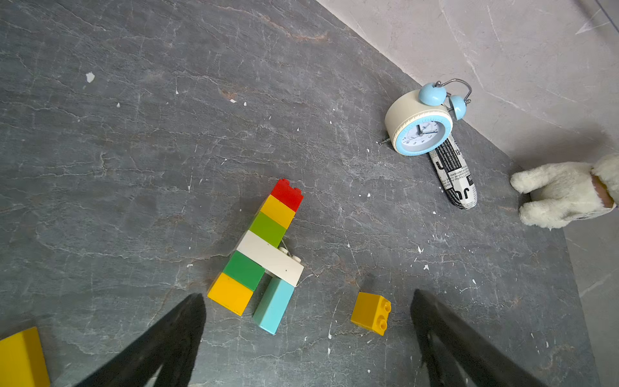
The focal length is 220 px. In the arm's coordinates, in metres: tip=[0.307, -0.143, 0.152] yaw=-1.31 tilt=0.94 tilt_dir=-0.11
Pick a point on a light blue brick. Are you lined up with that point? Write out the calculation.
Light blue brick: pixel (274, 305)
Spot straight below the gripper: (253, 293)
Error right in the picture ≈ 0.019 m
Error up in the picture ≈ -0.009 m
Picture right, in the arm's axes = (cos(yaw), sin(yaw)) = (cos(-1.31), sin(-1.31)) = (0.258, -0.966)
Picture up, in the arm's axes = (-sin(yaw), cos(yaw)) = (0.966, 0.258)
Move = error right × picture right + error up × picture up = 0.019 × (0.258, -0.966) + (-0.009) × (0.966, 0.258) = (-0.004, -0.021) m
New position = tip + move = (0.307, -0.143) + (-0.004, -0.021) = (0.303, -0.164) m
Length of the move = √((-0.004)² + (-0.021)²) = 0.021 m
Lined up (within 0.02 m)? 0.021 ≥ 0.02, so no
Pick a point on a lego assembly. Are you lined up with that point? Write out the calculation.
Lego assembly: pixel (264, 245)
Spot straight below the gripper: (253, 293)
Error right in the picture ≈ 0.007 m
Error up in the picture ≈ 0.037 m
Picture right, in the arm's axes = (cos(yaw), sin(yaw)) = (cos(-1.31), sin(-1.31)) = (0.258, -0.966)
Picture up, in the arm's axes = (-sin(yaw), cos(yaw)) = (0.966, 0.258)
Move = error right × picture right + error up × picture up = 0.007 × (0.258, -0.966) + 0.037 × (0.966, 0.258) = (0.038, 0.003) m
New position = tip + move = (0.307, -0.143) + (0.038, 0.003) = (0.345, -0.140) m
Length of the move = √(0.038² + 0.003²) = 0.038 m
Lined up (within 0.02 m)? 0.038 ≥ 0.02, so no
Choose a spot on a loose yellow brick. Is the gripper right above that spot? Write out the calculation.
Loose yellow brick: pixel (371, 313)
Spot straight below the gripper: (253, 293)
Error right in the picture ≈ 0.124 m
Error up in the picture ≈ -0.020 m
Picture right, in the arm's axes = (cos(yaw), sin(yaw)) = (cos(-1.31), sin(-1.31)) = (0.258, -0.966)
Picture up, in the arm's axes = (-sin(yaw), cos(yaw)) = (0.966, 0.258)
Move = error right × picture right + error up × picture up = 0.124 × (0.258, -0.966) + (-0.020) × (0.966, 0.258) = (0.013, -0.125) m
New position = tip + move = (0.307, -0.143) + (0.013, -0.125) = (0.320, -0.268) m
Length of the move = √(0.013² + (-0.125)²) = 0.126 m
Lined up (within 0.02 m)? 0.126 ≥ 0.02, so no
